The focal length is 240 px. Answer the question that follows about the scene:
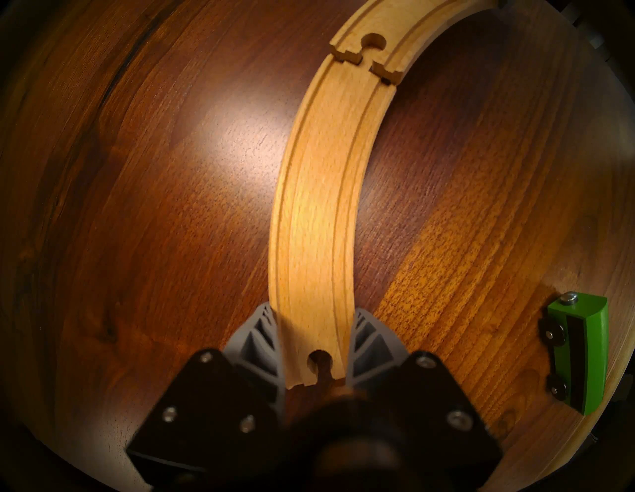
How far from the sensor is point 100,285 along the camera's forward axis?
128 millimetres

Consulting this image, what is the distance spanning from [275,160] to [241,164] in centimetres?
1.8

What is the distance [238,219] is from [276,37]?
11.1 centimetres

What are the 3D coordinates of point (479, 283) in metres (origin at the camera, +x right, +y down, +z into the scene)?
(0.087, 0.019, 0.121)

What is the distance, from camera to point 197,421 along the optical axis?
0.052 meters

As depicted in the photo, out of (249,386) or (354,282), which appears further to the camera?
(354,282)

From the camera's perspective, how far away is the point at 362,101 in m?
0.112

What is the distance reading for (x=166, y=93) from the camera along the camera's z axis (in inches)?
4.99

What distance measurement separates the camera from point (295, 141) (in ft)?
0.375

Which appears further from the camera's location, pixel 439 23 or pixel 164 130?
pixel 164 130

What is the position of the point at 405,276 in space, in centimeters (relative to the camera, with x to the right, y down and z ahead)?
(4.6, 1.5, 12.3)

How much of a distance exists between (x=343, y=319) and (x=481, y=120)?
0.439 ft

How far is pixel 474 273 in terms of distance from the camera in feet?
0.398

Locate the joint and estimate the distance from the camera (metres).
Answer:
[365,62], 0.111 metres

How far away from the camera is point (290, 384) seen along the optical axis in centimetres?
12.1

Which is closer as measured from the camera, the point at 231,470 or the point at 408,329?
the point at 231,470

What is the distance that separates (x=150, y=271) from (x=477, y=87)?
0.711 ft

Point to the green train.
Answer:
(581,353)

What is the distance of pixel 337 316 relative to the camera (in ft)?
0.385
